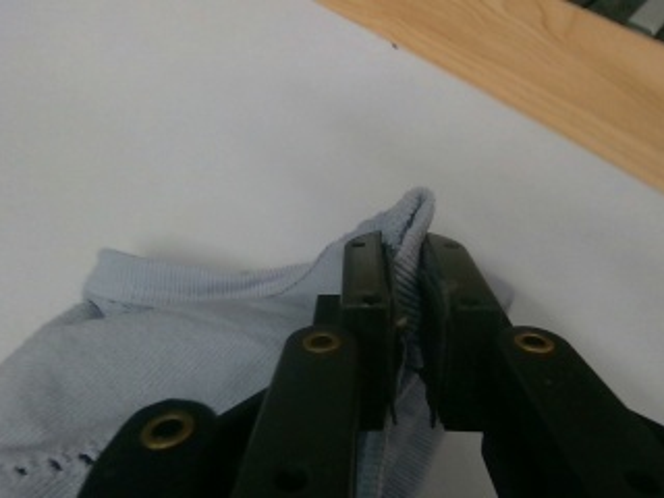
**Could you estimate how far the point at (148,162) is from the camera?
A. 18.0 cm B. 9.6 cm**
A

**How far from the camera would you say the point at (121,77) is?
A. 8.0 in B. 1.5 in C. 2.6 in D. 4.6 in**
A

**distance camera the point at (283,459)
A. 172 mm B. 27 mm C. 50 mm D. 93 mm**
C

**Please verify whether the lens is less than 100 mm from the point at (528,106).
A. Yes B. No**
B

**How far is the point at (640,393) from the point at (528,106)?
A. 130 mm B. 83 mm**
A

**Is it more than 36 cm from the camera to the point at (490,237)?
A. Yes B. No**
B

